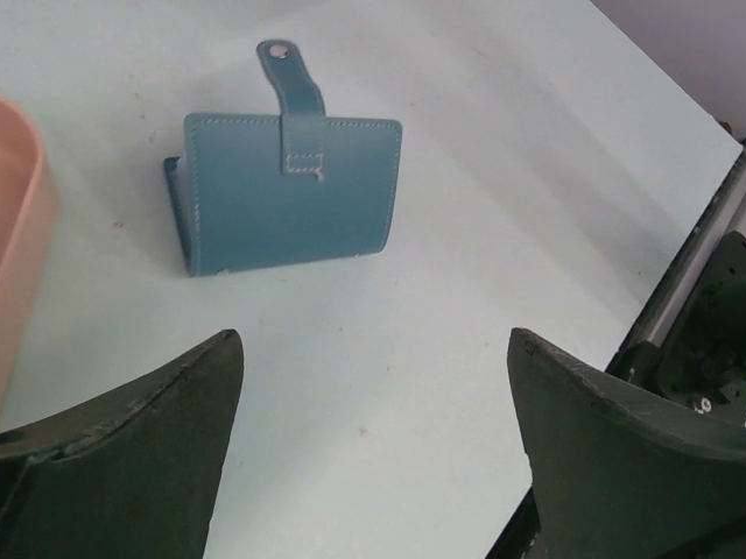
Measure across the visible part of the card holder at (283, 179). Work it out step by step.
True size ~ 13.1 cm
Edge pixels: (165, 166), (400, 137)
Apparent size = sqrt((400 - 165)**2 + (166 - 137)**2) = 237 px
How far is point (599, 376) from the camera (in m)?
0.10
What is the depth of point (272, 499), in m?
0.23
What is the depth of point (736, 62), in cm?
53.4
